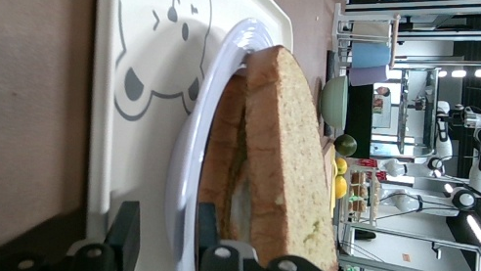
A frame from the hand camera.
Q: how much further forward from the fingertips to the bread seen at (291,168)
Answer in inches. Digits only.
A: 1.8
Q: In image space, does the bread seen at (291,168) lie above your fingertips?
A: yes
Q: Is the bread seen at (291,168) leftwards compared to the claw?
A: no
